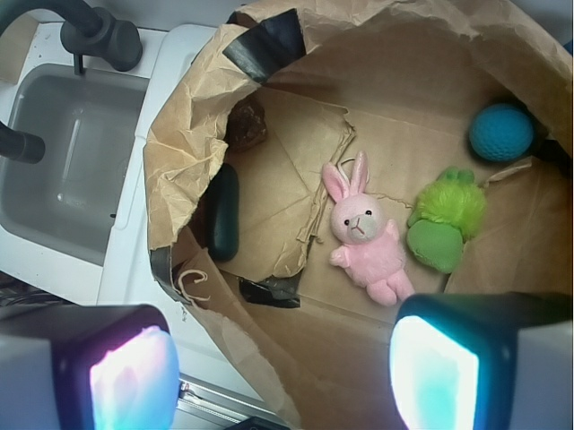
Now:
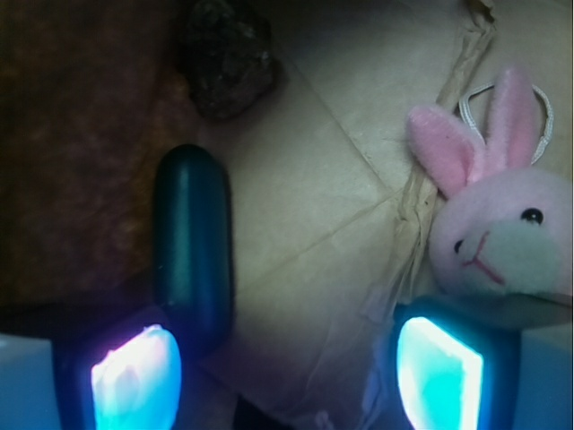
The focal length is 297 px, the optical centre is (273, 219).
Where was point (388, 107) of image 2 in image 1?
[312, 159]
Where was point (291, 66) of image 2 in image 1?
[273, 133]
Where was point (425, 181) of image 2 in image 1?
[324, 190]
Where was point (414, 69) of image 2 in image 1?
[323, 144]
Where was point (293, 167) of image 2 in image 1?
[271, 178]
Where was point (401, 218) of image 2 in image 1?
[313, 203]
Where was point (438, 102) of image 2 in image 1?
[330, 160]
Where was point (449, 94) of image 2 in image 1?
[335, 158]
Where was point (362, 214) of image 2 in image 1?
[299, 201]
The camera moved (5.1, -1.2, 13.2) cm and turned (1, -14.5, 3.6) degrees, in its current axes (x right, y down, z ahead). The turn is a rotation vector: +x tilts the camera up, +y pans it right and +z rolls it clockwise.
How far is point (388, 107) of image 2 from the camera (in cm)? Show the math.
Same point in image 1: (312, 159)
Lens distortion: small
With the camera's turn undone = (312, 159) rotated by (-1, 14.5, -3.6) degrees = (388, 156)
Shift in y = 156 - 107 = 49 px
Pixels from centre = 156 - 219 = -63 px
Depth = (focal length * move down - pixels from centre * move ahead) / shift = (297 * (-1.2) - (-63) * 13.2) / 49 = (-356.4 - (-831.6)) / 49 = 475.2 / 49 = 9.7 cm
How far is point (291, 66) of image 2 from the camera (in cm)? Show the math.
Same point in image 1: (273, 133)
Lens distortion: small
With the camera's turn undone = (273, 133) rotated by (-1, 14.5, -3.6) degrees = (344, 134)
Shift in y = 134 - 66 = 68 px
Pixels from centre = 134 - 219 = -85 px
Depth = (focal length * move down - pixels from centre * move ahead) / shift = (297 * (-1.2) - (-85) * 13.2) / 68 = (-356.4 - (-1122)) / 68 = 765.6 / 68 = 11.3 cm
